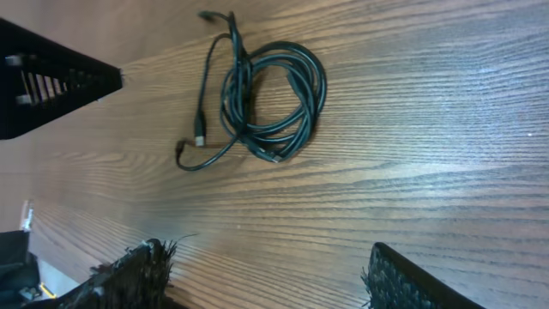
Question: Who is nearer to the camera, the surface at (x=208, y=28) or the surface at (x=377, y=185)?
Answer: surface at (x=377, y=185)

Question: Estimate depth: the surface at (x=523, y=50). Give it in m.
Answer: 0.192

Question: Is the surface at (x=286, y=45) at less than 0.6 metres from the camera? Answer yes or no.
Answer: Yes

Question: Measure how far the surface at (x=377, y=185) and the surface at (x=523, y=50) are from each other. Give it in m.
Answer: 0.140

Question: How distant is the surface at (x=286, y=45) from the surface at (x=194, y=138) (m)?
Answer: 0.175

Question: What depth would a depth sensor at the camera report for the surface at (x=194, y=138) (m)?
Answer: 0.382

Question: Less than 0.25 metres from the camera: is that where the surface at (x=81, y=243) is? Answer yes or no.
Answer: No

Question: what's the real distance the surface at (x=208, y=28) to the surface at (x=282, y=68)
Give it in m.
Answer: 0.144

